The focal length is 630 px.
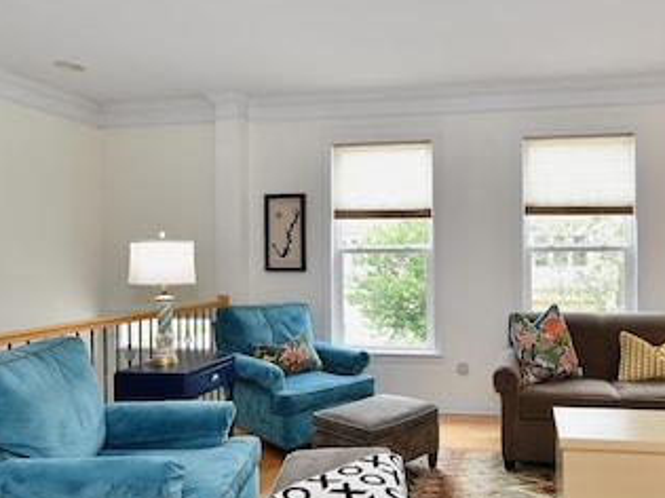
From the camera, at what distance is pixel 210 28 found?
12.5 feet

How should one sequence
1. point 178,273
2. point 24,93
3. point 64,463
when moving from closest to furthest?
1. point 64,463
2. point 178,273
3. point 24,93

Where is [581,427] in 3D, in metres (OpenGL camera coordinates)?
(1.06, -0.76, -2.52)

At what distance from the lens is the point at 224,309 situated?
4.61 metres

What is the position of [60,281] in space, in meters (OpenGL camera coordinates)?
(-2.08, -0.27, -5.34)

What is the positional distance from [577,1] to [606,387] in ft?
7.04

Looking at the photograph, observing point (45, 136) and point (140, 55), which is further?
point (45, 136)

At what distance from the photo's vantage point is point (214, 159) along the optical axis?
5.43m

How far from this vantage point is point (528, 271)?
15.3ft

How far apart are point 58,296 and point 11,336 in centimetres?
221

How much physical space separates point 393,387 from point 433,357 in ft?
1.32

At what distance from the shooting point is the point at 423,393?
4884 mm

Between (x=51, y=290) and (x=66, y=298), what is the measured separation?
0.57ft

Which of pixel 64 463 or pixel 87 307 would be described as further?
pixel 87 307

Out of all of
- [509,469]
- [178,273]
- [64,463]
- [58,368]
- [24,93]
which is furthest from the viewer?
[24,93]

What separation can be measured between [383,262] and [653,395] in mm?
2393

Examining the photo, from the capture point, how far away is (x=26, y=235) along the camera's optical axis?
16.5 ft

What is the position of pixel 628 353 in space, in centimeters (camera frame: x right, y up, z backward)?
(187, -66, -370)

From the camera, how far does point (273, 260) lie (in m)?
5.34

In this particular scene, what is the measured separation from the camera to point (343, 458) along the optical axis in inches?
101

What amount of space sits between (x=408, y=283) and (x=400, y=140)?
1.14 m

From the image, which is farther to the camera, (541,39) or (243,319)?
(243,319)

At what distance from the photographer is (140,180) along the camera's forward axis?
569 cm
